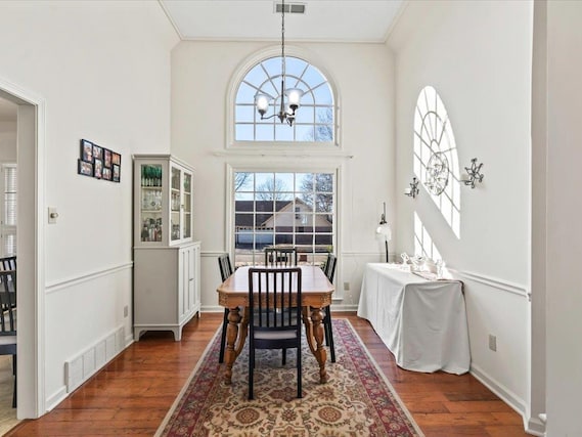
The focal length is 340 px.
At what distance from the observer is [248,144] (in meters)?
4.98

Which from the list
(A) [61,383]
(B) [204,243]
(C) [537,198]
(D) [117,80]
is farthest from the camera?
(B) [204,243]

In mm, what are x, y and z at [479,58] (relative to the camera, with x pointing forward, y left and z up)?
(2844, -1607, 1362)

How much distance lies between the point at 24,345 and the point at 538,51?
13.0 ft

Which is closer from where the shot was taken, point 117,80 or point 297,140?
point 117,80

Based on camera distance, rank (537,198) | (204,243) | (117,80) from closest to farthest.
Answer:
(537,198)
(117,80)
(204,243)

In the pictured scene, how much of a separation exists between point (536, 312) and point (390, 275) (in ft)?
4.92

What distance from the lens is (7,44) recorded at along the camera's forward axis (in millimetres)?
2129

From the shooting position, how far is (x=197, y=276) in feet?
15.2

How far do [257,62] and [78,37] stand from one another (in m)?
2.67

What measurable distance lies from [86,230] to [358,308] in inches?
134

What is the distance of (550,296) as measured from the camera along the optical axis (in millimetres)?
501

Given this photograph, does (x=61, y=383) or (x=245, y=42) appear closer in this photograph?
(x=61, y=383)

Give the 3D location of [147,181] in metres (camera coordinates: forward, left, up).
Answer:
(3.98, 1.69, 0.43)

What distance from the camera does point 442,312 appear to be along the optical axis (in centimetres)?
308

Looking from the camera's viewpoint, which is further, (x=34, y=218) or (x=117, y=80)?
(x=117, y=80)

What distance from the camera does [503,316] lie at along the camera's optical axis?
2.56 meters

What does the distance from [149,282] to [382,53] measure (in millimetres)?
4466

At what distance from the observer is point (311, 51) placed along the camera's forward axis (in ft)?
16.3

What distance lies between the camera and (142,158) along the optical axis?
3.94 metres

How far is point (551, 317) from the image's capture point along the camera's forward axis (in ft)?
1.66

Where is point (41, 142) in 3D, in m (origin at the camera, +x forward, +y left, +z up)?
(2.41, 1.78, 0.54)

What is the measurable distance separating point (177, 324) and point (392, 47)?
15.5 feet
